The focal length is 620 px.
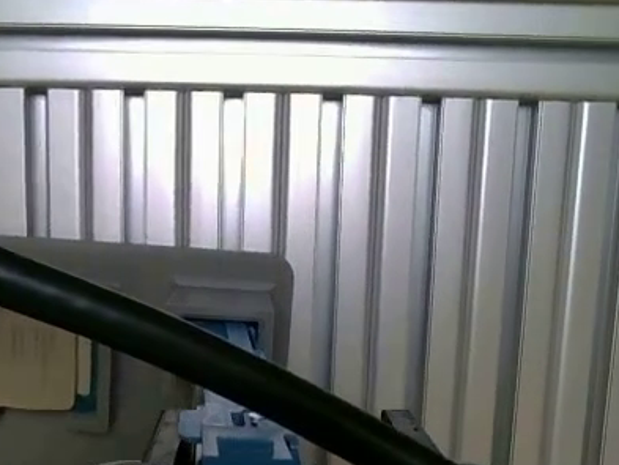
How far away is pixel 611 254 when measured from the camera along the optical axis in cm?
27.4

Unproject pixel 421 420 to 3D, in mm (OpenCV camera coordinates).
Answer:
(47, 80, 267)

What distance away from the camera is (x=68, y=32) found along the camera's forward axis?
0.793 ft

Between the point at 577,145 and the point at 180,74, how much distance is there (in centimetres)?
16.5

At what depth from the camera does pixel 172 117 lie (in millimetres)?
248

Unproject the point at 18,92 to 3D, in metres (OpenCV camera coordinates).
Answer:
(-0.117, -0.057, 0.240)

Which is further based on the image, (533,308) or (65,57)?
(533,308)

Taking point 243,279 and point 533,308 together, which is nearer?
point 243,279

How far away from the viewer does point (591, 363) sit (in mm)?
275

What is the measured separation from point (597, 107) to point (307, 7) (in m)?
0.13

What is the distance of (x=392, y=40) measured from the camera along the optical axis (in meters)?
0.26

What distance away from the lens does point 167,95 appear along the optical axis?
0.813 ft

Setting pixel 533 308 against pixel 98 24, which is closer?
pixel 98 24

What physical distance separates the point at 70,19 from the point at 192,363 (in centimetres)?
20.9

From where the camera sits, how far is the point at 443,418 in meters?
0.27

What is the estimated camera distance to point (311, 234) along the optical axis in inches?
10.12

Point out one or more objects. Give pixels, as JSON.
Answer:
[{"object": "black cable", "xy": [54, 297]}]

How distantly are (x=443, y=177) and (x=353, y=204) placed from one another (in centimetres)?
3.8
